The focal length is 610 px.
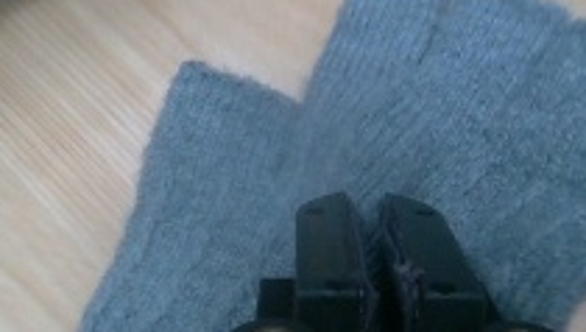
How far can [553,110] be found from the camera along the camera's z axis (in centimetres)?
16.2

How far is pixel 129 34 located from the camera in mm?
220

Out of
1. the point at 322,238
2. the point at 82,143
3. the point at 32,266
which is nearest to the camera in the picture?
the point at 322,238

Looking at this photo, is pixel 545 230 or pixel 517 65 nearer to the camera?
pixel 545 230

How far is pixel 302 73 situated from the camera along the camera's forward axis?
213 mm

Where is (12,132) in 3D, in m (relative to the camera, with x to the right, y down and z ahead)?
(-0.089, -0.010, 0.196)

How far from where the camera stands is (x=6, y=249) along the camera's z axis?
6.84 inches

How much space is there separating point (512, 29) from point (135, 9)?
0.131 meters

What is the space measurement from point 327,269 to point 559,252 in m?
0.078

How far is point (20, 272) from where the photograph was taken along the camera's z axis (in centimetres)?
17.0

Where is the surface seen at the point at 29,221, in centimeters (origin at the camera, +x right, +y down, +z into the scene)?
(-7.7, 1.7, 17.9)

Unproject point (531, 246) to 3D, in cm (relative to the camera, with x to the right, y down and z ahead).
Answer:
(5.5, 1.9, 13.8)

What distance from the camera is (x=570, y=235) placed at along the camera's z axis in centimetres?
13.7

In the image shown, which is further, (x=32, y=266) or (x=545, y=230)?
(x=32, y=266)

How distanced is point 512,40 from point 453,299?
0.408ft

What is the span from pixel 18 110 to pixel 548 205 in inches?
6.42

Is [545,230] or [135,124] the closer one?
[545,230]

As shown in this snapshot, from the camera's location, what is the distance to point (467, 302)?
0.244ft

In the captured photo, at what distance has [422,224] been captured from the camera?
93 millimetres

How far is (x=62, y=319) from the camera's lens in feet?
0.534

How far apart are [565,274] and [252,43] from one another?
0.132 metres

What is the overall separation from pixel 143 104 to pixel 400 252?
13.7 cm

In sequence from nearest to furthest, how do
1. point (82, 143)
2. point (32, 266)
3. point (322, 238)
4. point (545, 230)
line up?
point (322, 238) → point (545, 230) → point (32, 266) → point (82, 143)
